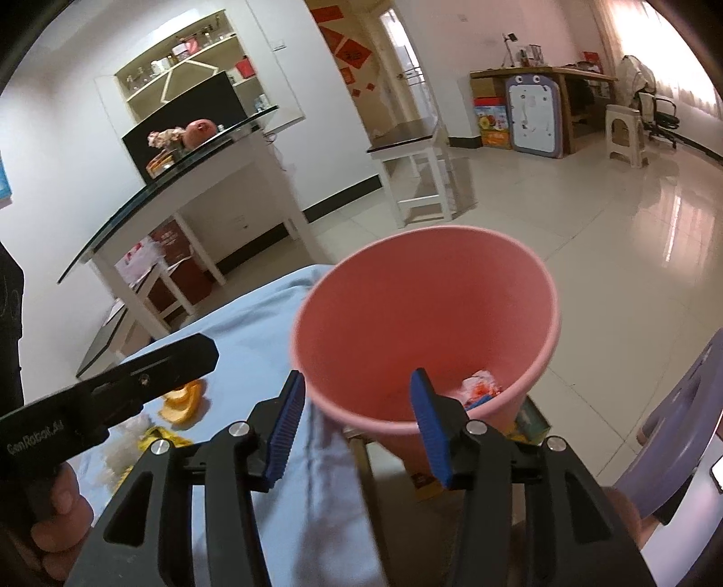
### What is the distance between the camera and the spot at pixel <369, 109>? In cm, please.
261.7

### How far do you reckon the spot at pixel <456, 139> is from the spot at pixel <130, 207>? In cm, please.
267.0

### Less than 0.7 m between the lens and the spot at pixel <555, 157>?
No

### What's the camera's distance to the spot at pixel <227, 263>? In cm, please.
181.3

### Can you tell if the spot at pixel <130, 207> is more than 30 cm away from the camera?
Yes

